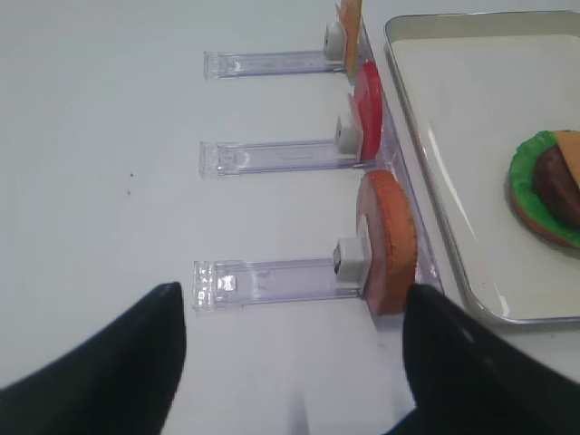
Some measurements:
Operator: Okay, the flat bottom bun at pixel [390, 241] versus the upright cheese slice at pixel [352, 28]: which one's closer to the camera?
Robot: The flat bottom bun
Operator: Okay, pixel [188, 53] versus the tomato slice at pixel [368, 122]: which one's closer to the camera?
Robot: The tomato slice at pixel [368, 122]
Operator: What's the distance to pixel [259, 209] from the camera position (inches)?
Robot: ~15.5 inches
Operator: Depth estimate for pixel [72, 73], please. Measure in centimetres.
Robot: ~51.0 centimetres
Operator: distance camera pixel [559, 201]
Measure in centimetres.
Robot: ~34.2 centimetres
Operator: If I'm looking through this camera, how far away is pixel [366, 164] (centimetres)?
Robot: ~41.3 centimetres
